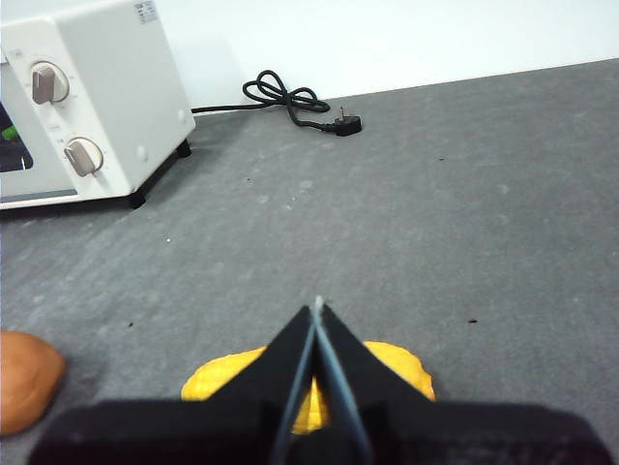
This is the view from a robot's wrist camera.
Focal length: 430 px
<question>Report the depth difference of the point at (406, 237) with respect to the point at (361, 345). I need it in mm. Tell me briefly.</question>
<answer>By about 265 mm.</answer>
<question>What's the camera depth reading for the point at (213, 443)? I need it in mm. Tell me briefly.</question>
<answer>The camera is 52 mm from the point at (213, 443).</answer>
<question>Is the point at (134, 172) out past 300 mm from the camera?</question>
<answer>Yes</answer>
<question>Report the depth value at the point at (125, 304). I need it in mm. Tell me briefly.</question>
<answer>Depth: 355 mm.</answer>
<question>I need to know if the point at (402, 125) is closer than 1300 mm to the camera.</question>
<answer>Yes</answer>
